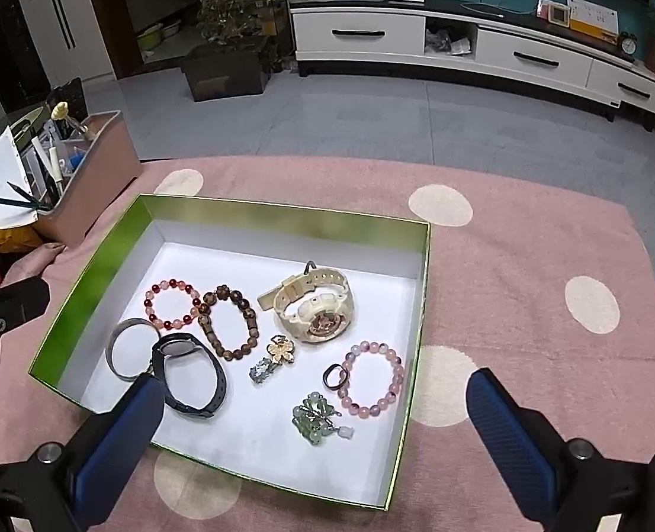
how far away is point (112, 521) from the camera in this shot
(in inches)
7.8 inches.
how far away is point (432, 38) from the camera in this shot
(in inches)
55.0 inches.
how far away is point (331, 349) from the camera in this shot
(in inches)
11.5 inches.
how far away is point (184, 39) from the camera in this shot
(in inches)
99.2 inches.
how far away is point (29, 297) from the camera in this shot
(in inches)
4.7 inches.
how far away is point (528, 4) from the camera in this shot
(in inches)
50.8 inches.
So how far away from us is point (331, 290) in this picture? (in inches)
12.8 inches.
